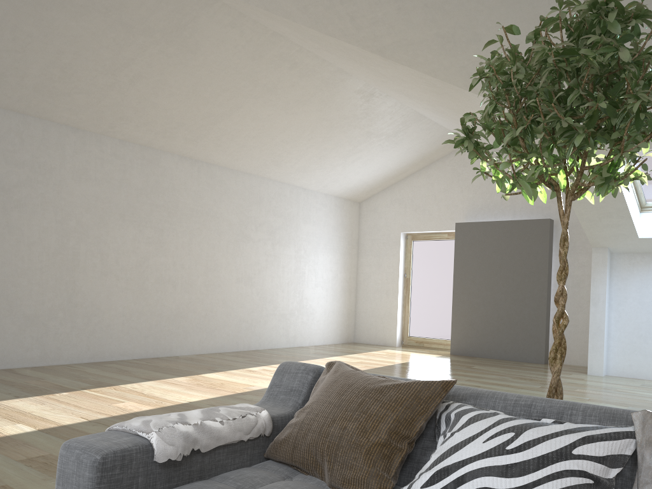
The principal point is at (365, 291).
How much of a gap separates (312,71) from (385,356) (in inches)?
169

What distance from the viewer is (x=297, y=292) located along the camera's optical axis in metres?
9.80

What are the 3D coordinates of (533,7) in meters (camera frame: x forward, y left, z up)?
(4.32, -1.28, 2.17)

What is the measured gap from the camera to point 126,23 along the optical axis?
17.4 ft

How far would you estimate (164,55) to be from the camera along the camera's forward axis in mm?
5853

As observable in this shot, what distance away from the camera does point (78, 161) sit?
6648 mm

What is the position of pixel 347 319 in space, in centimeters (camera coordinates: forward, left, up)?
(1099, 33, -56)

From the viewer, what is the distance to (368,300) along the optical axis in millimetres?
11014

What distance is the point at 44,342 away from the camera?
640 centimetres

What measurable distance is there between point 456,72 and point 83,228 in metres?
4.64

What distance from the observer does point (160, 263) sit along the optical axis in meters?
7.59

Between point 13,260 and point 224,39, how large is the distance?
10.8 ft

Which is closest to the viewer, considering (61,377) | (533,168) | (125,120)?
(533,168)

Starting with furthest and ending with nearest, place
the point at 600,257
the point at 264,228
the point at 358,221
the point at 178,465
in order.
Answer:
the point at 358,221 > the point at 264,228 > the point at 600,257 > the point at 178,465

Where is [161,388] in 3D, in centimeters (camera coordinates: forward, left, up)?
(533, 192, -91)

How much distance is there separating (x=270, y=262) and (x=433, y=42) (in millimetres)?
5118

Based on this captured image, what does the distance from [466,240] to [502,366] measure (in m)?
2.35

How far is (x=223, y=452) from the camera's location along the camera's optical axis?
172 cm

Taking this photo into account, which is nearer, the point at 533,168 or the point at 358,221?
the point at 533,168

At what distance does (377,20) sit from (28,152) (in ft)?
13.5

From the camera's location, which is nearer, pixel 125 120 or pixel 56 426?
pixel 56 426

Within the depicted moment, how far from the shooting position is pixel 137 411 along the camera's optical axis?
4295 mm

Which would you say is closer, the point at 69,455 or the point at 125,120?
the point at 69,455
